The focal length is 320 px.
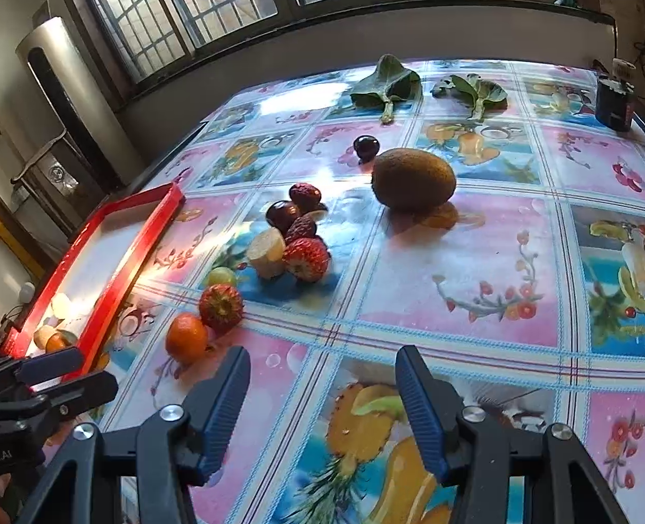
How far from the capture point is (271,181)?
32.6cm

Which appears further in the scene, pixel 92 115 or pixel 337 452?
pixel 92 115

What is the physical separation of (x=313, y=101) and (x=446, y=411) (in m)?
0.500

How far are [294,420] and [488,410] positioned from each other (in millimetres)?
100

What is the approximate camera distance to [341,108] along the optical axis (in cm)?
42.5

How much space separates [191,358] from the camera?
0.184 metres

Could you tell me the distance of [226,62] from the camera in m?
1.240

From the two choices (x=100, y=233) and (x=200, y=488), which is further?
(x=100, y=233)

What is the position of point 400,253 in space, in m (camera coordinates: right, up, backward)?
(0.052, 0.006, -0.209)

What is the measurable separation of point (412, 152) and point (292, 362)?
16.1cm

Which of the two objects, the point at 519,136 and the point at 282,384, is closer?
the point at 282,384

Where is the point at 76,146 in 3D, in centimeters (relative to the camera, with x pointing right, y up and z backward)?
(-143.4, 69.7, -134.5)

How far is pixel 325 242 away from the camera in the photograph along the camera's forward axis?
0.777 feet

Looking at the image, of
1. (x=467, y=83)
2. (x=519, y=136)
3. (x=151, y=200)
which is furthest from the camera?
(x=151, y=200)

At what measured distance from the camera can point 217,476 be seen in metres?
0.137

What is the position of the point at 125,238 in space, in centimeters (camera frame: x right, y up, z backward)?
(-26.1, 3.4, -36.0)

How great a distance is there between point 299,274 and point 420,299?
0.078m

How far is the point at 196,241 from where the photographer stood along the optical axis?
0.297m

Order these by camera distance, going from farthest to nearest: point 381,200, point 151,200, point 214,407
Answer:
point 151,200
point 381,200
point 214,407

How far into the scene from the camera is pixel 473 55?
89.5 centimetres

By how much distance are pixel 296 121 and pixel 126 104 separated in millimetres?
1848

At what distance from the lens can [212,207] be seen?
33.4 centimetres

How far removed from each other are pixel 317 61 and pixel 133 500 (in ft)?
4.633
